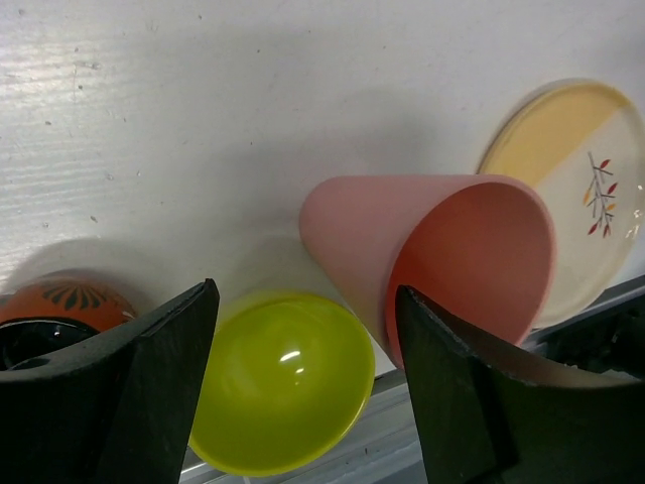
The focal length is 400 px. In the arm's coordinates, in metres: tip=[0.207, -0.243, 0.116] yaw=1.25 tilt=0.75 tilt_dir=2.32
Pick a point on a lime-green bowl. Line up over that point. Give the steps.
Lime-green bowl: pixel (289, 375)
Spot straight below the gripper: (242, 234)
Error right in the image ≈ 0.025 m
Error up in the image ≈ -0.097 m
Image right, in the arm's axes = (cos(yaw), sin(yaw)) = (cos(1.25), sin(1.25)) = (0.315, 0.949)
Image up, in the arm's axes = (-sin(yaw), cos(yaw)) = (-0.949, 0.315)
Move = error right · image right + error up · image up = 0.025 · (0.315, 0.949) + (-0.097) · (-0.949, 0.315) = (0.100, -0.007) m
Goal = tip + move = (0.207, -0.243) + (0.100, -0.007) = (0.307, -0.250) m
Distance to move = √(0.100² + (-0.007)²) = 0.100 m
Lined up already (within 0.02 m)? 0.100 ≥ 0.02, so no
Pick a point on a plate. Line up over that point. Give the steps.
Plate: pixel (574, 143)
Spot straight below the gripper: (242, 234)
Error right in the image ≈ 0.275 m
Error up in the image ≈ 0.058 m
Image right, in the arm's axes = (cos(yaw), sin(yaw)) = (cos(1.25), sin(1.25)) = (0.315, 0.949)
Image up, in the arm's axes = (-sin(yaw), cos(yaw)) = (-0.949, 0.315)
Move = error right · image right + error up · image up = 0.275 · (0.315, 0.949) + 0.058 · (-0.949, 0.315) = (0.032, 0.279) m
Goal = tip + move = (0.207, -0.243) + (0.032, 0.279) = (0.239, 0.036) m
Distance to move = √(0.032² + 0.279²) = 0.281 m
Lined up already (within 0.02 m)? 0.281 ≥ 0.02, so no
